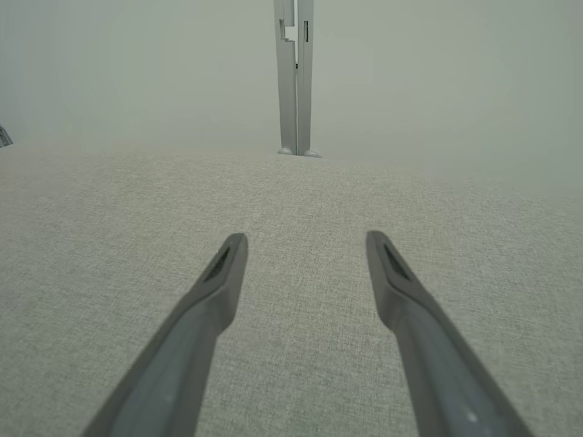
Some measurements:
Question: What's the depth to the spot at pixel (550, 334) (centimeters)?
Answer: 18.1 centimeters

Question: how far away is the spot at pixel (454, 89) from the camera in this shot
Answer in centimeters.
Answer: 56.0 centimeters

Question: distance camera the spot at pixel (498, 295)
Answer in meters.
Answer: 0.204 meters

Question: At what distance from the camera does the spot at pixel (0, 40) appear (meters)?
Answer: 0.766 meters

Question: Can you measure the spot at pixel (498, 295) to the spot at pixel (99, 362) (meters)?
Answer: 0.259 meters

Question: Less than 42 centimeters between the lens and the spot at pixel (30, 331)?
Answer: yes

